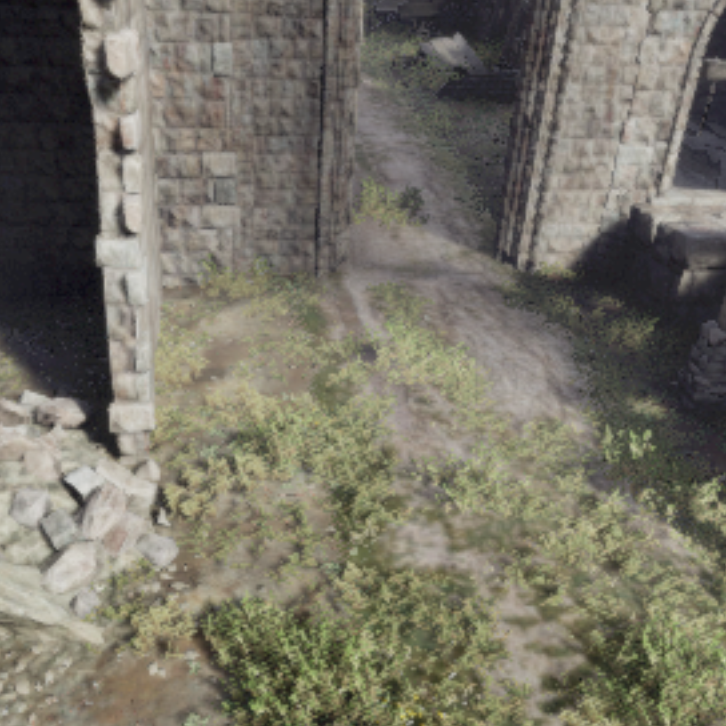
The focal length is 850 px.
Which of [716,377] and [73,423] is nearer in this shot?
[73,423]

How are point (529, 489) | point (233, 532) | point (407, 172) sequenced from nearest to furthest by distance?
point (233, 532)
point (529, 489)
point (407, 172)

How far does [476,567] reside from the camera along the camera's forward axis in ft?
32.4

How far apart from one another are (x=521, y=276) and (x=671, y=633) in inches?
377

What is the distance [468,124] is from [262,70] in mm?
11669

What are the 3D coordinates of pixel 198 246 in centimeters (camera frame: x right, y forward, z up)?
(-297, 1564, 197)

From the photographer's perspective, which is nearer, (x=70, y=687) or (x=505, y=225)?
(x=70, y=687)

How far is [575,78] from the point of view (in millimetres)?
16179

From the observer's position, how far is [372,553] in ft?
32.9

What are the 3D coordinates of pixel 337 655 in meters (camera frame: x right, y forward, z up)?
(-0.26, 8.23, -2.96)

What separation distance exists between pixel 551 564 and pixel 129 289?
6.04m

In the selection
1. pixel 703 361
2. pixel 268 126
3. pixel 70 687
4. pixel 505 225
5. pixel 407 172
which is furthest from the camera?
pixel 407 172

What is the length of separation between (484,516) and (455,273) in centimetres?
713

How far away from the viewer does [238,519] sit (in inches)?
412

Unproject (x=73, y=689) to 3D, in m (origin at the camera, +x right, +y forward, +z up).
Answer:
(-2.91, 7.98, -3.28)

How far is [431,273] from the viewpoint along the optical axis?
16.8 meters

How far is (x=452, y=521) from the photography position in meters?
10.5

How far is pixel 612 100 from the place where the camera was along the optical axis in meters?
16.5

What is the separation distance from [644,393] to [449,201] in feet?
26.4

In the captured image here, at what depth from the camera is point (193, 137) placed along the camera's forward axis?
14.9 m

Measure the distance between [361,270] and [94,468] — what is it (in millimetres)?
7346

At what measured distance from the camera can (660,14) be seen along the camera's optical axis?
52.4 ft
